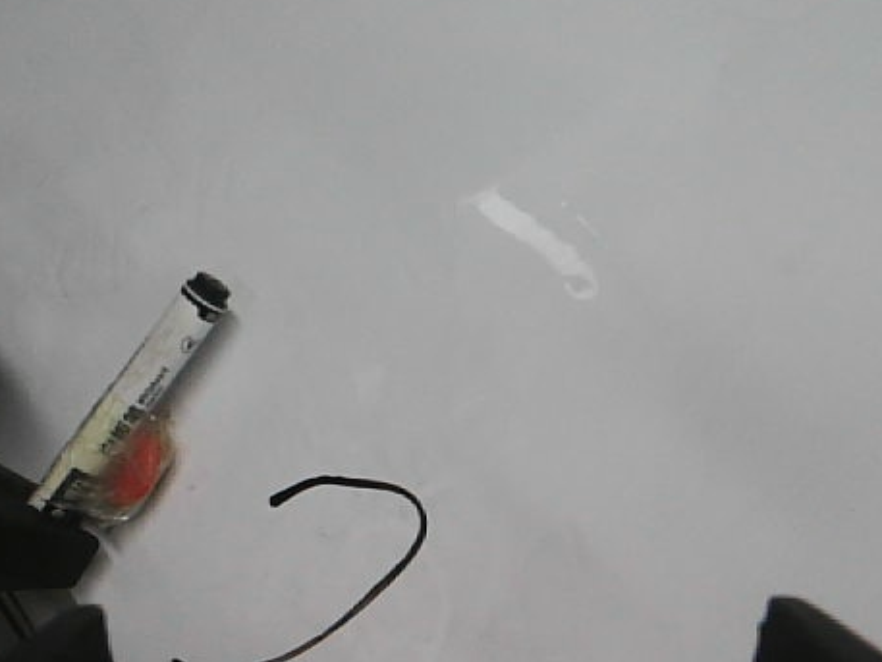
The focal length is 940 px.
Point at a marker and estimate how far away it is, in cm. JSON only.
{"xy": [139, 406], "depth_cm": 32.9}
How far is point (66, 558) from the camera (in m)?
0.336
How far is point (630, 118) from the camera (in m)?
0.267
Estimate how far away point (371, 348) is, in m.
0.305
